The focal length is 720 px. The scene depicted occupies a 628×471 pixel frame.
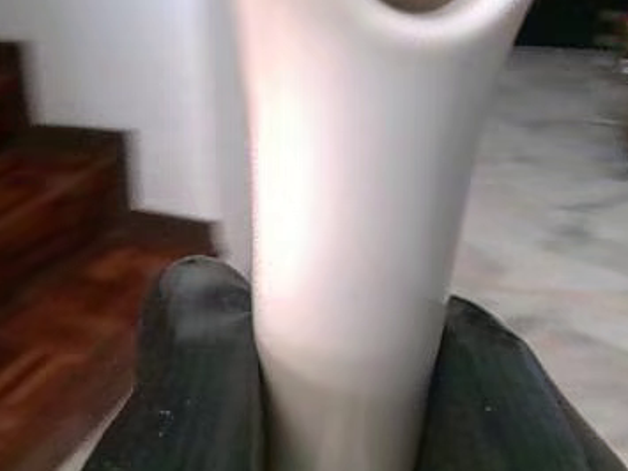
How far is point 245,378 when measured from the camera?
0.072 m

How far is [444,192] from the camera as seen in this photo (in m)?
0.068

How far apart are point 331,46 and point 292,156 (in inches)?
0.40

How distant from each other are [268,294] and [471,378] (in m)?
0.025

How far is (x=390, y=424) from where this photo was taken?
0.257 feet

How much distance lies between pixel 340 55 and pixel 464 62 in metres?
0.012

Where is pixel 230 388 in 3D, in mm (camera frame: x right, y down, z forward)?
(-8, 15, 70)

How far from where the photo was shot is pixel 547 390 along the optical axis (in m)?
0.080

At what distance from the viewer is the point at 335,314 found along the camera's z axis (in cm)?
6.9

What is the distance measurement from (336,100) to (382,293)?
0.019 meters

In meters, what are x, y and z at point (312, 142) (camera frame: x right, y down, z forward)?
(0.000, -0.008, 0.063)

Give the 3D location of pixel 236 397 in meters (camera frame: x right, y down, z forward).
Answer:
(-0.008, 0.016, 0.070)

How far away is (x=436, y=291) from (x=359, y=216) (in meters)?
0.016

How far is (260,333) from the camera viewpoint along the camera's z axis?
75mm

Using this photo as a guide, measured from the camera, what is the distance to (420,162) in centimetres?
6.4

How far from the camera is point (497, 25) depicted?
65mm

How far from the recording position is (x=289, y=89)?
6.2 centimetres
